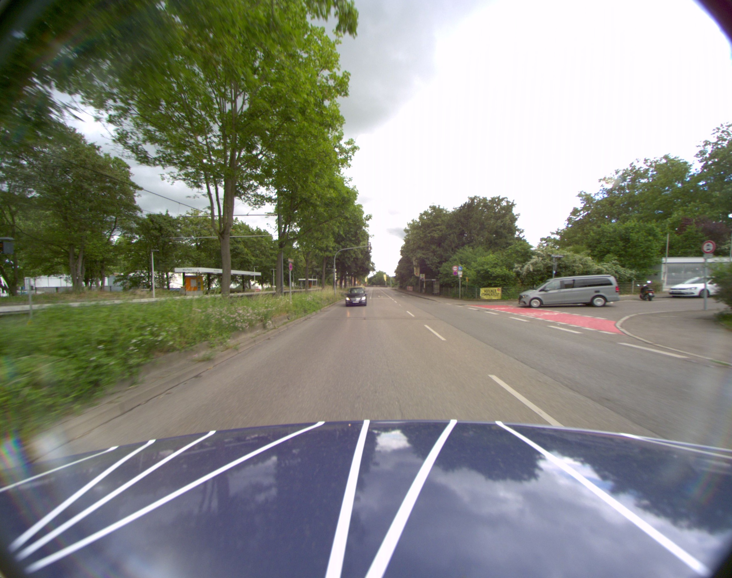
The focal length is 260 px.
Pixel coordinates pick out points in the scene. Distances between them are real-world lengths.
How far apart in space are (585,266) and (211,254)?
41.9 m

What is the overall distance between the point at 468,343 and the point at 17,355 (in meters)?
8.69

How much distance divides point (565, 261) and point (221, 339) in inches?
951

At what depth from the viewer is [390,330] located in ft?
33.7

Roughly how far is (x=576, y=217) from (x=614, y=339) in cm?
6141

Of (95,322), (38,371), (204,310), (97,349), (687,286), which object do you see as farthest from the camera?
(687,286)

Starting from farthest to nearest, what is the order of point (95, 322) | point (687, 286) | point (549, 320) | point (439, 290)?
point (439, 290)
point (687, 286)
point (549, 320)
point (95, 322)

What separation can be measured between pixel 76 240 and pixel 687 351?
30.5 m

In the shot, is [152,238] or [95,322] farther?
[152,238]

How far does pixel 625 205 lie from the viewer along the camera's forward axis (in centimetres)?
4485

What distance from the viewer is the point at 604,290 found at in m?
15.3

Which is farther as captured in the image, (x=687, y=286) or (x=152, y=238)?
(x=152, y=238)

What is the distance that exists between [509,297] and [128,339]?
24.7 meters

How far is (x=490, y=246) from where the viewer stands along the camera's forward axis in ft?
118

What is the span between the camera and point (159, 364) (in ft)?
15.3

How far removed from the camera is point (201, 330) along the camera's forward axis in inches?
246

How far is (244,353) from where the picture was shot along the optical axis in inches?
266

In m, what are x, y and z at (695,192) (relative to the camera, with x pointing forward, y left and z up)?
(34.97, -44.63, 13.47)

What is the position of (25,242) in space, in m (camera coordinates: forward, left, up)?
(16.18, 21.52, 3.09)

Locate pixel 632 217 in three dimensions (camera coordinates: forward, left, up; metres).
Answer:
(42.80, -44.16, 12.37)

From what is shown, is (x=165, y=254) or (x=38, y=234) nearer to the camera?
(x=38, y=234)

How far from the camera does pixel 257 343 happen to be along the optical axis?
7620 mm

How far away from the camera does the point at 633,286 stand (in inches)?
812
